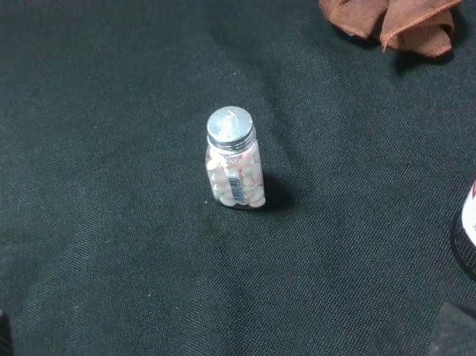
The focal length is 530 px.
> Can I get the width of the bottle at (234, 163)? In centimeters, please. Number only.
4.0
